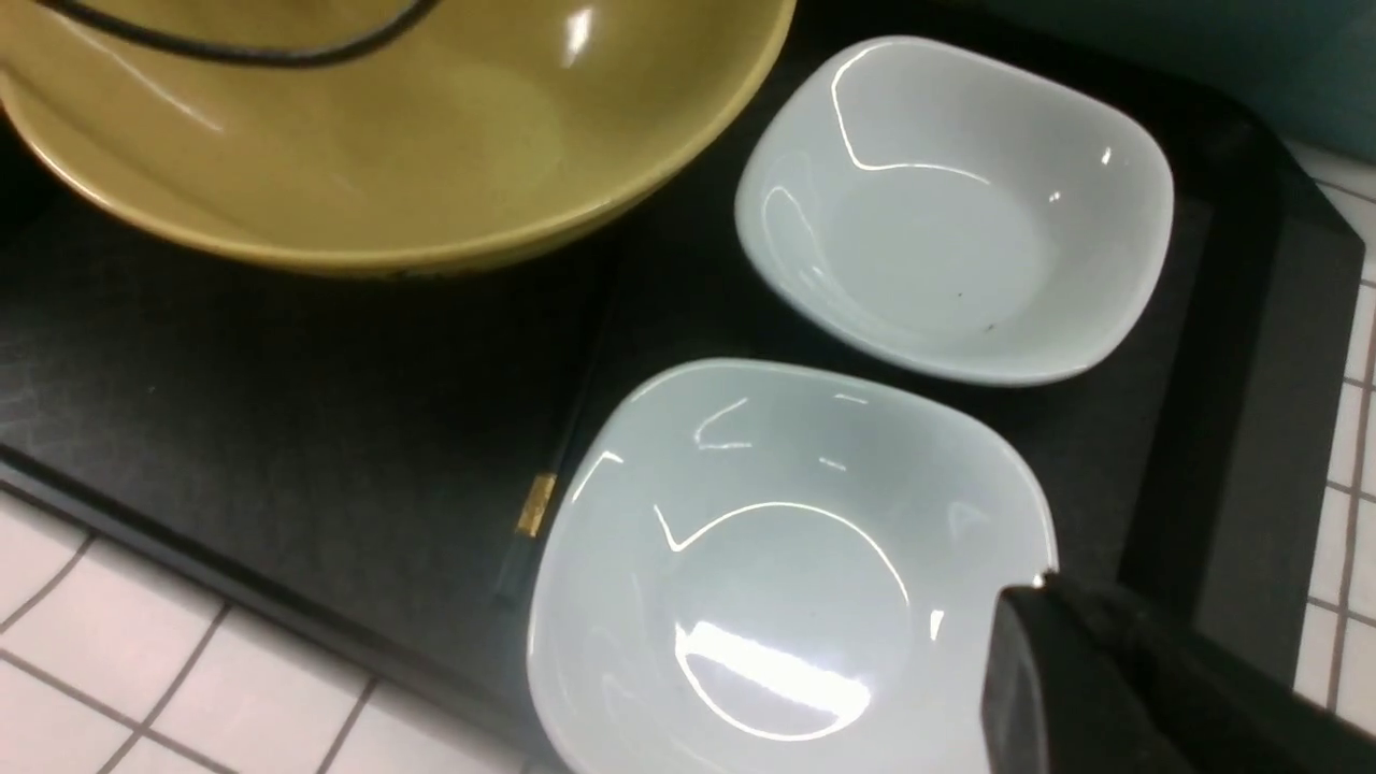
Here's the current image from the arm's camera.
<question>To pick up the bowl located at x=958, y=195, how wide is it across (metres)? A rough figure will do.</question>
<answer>0.13</answer>
